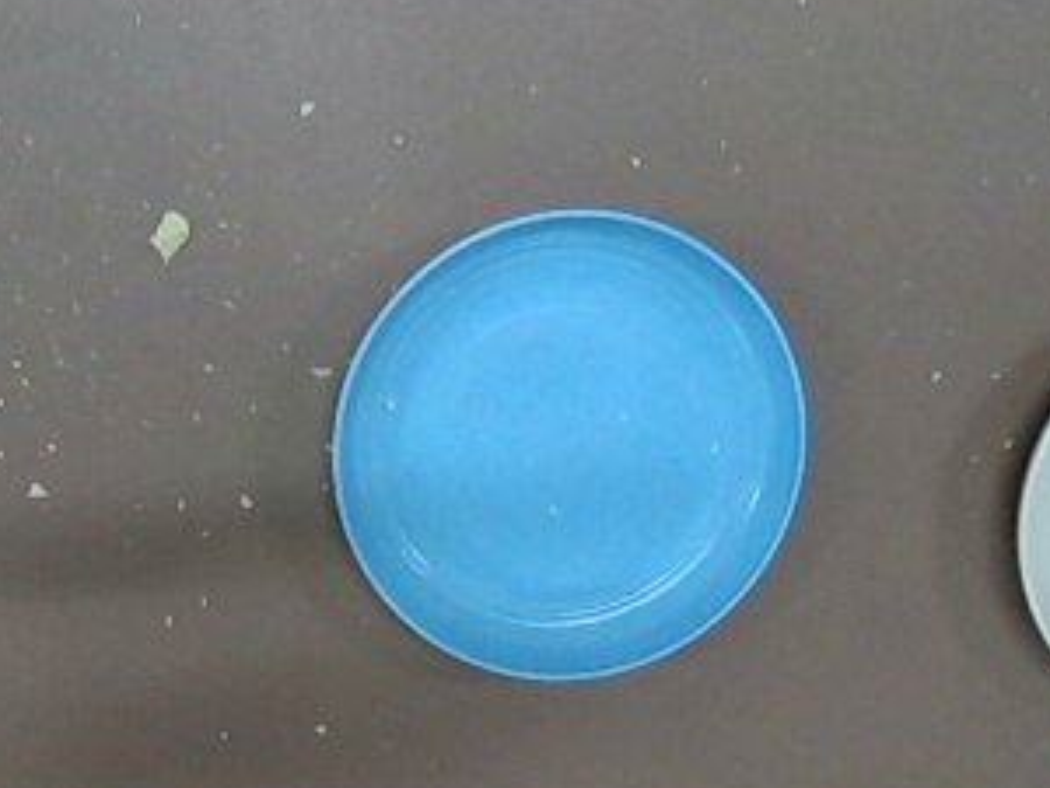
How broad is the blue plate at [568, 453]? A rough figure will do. 199 millimetres
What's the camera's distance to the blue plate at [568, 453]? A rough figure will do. 585 millimetres
